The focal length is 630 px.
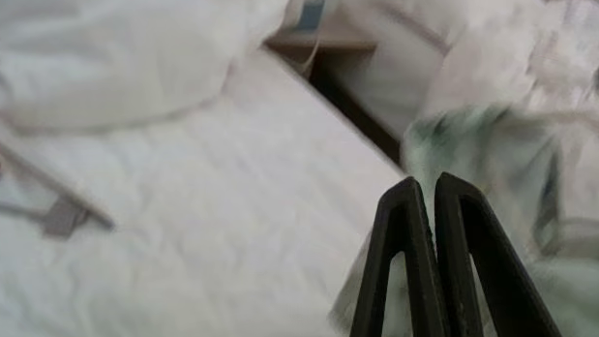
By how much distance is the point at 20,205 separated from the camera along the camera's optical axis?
0.768 m

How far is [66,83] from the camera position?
86.4 cm

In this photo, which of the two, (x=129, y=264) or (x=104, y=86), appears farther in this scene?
(x=104, y=86)

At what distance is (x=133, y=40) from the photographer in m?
0.910

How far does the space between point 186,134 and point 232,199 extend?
0.571ft

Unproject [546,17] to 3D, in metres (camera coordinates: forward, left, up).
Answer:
(1.750, -0.702, 0.427)

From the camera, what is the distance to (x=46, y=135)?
35.17 inches

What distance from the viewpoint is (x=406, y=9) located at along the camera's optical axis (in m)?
1.752

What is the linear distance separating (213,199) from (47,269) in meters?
0.236

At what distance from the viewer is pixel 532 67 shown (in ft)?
4.740

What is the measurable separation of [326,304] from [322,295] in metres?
0.016

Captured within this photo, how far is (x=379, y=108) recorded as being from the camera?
6.050 ft

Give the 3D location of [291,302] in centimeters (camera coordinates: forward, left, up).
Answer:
(71.9, 0.8, -15.6)

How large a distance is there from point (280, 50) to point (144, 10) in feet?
2.696

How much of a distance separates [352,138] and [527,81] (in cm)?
53.0

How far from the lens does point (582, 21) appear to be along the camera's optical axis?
5.764ft

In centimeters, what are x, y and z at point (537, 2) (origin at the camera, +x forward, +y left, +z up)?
(192.0, -74.0, 51.4)

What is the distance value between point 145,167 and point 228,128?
18.1 cm

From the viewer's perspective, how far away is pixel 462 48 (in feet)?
4.999
